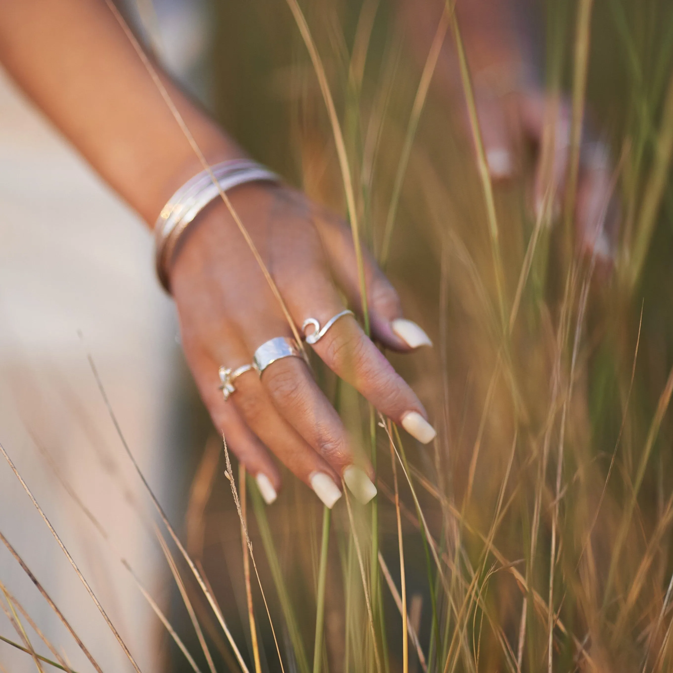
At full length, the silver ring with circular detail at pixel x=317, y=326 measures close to 0.8 inches.
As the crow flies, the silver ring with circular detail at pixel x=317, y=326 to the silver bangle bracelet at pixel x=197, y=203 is 3.3 inches.
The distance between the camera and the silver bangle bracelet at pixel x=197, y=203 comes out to 14.4 inches.
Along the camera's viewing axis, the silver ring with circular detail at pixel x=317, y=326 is 13.2 inches out.
